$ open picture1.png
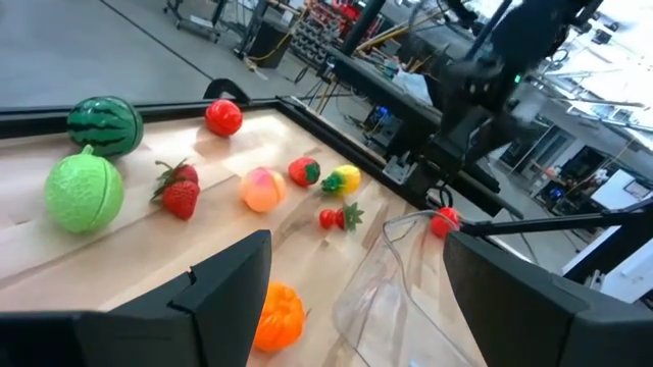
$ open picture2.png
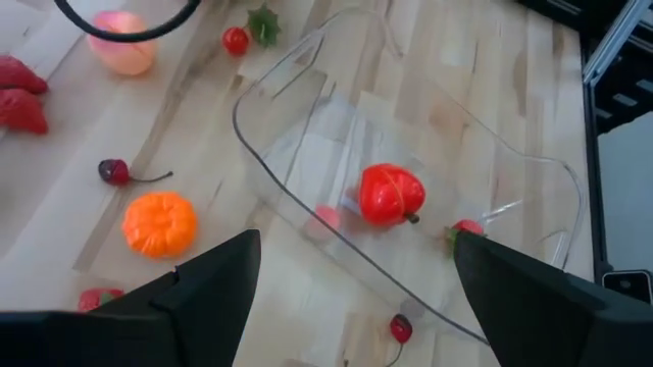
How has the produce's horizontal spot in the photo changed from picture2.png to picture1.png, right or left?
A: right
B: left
B
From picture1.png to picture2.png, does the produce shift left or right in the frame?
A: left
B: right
B
